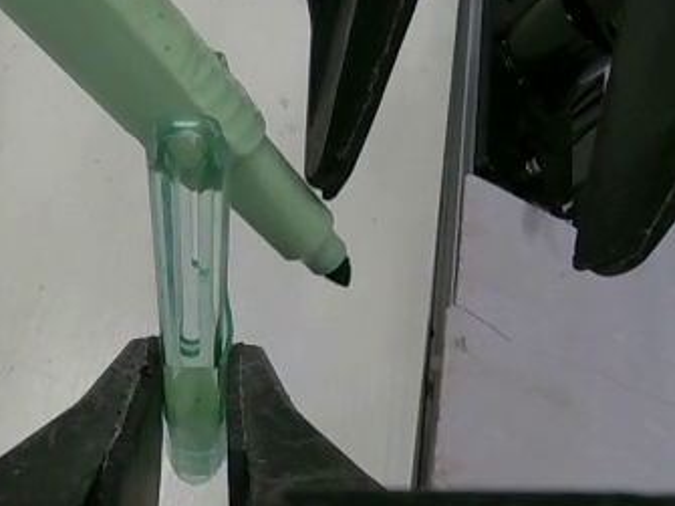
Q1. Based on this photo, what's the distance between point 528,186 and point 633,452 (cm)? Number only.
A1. 16.8

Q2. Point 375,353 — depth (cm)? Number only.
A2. 40.9

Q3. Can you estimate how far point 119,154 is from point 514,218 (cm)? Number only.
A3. 24.7

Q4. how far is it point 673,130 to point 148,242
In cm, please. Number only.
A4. 27.8

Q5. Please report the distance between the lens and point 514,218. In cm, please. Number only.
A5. 50.0

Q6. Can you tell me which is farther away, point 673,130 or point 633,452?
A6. point 633,452

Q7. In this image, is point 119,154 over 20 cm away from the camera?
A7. yes

